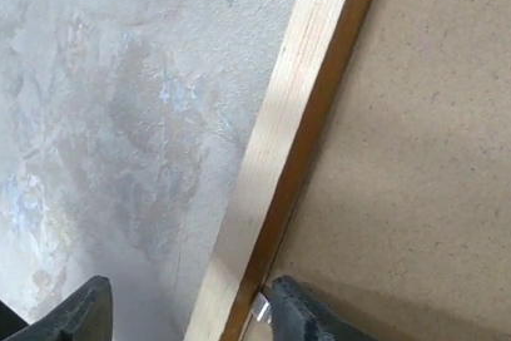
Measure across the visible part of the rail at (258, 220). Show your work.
True span: about 1.8 cm
Endpoints: (227, 209), (283, 230)
Span in pixels = sqrt((283 - 227)^2 + (230 - 209)^2) = 60 px
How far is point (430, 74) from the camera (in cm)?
12.0
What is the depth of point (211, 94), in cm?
18.8
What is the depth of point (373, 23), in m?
0.129
